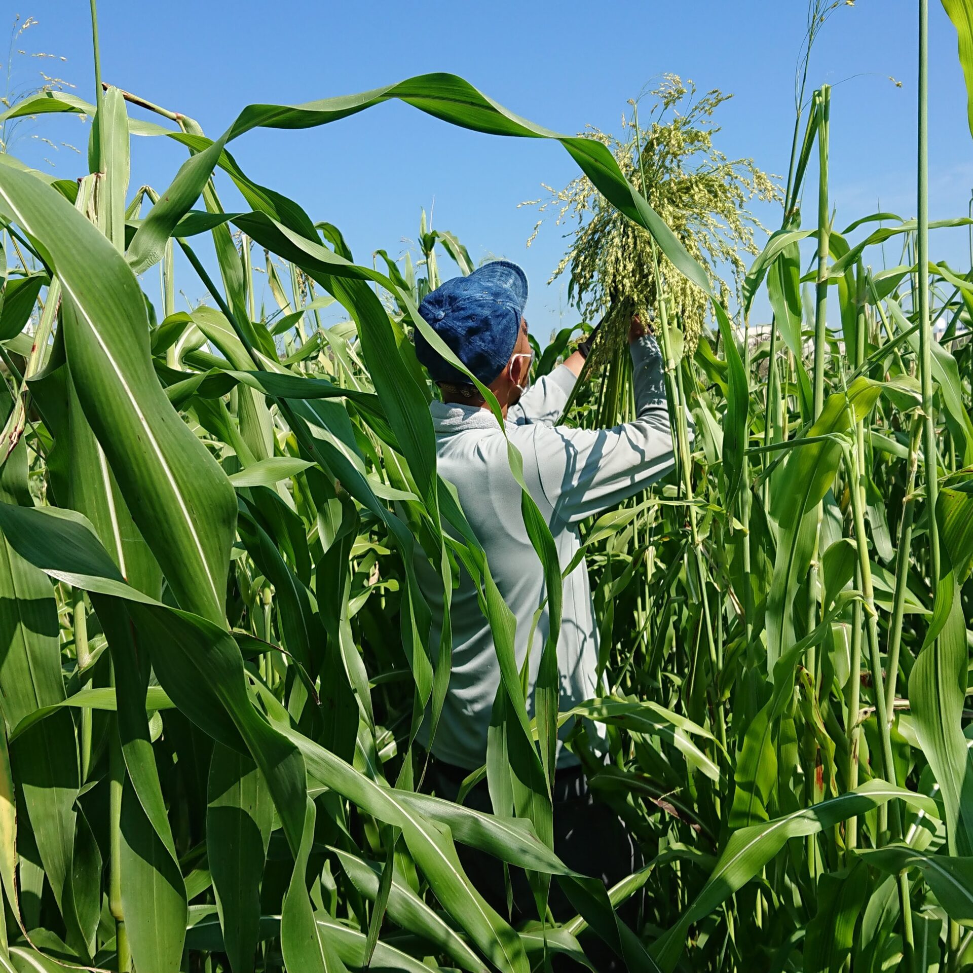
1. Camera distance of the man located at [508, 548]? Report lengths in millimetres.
2031 mm
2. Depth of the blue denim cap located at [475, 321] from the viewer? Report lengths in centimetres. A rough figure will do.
205 cm
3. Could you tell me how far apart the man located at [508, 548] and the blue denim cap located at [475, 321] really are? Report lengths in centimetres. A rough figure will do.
38 cm
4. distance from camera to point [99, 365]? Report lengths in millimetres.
1131 mm
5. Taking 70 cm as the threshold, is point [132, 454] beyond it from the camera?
Yep
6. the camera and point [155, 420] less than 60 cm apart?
Nope
